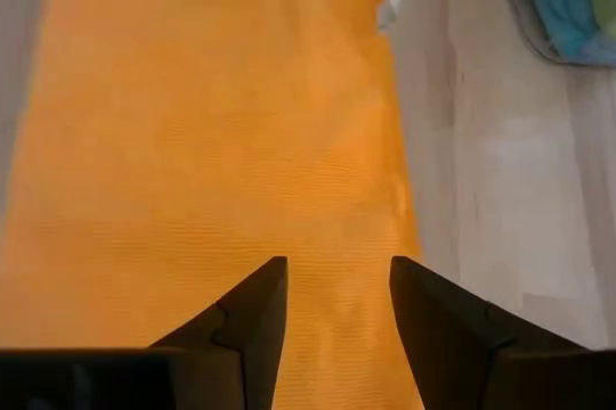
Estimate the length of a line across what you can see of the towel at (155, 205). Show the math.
Real size ≈ 20.0 cm
Opposite edges: (8, 205), (411, 205)
Size in pixels = 411 − 8 = 403 px
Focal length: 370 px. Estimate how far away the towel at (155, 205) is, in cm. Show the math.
Distance = focal length × real size ÷ size in pixels = 370 × 20.0 ÷ 403 = 18.4 cm
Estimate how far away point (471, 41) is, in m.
0.279
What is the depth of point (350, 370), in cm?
18.5
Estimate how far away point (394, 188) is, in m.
0.219
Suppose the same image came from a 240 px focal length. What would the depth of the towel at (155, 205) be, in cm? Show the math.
Distance = focal length × real size ÷ size in pixels = 240 × 20.0 ÷ 403 = 11.9 cm
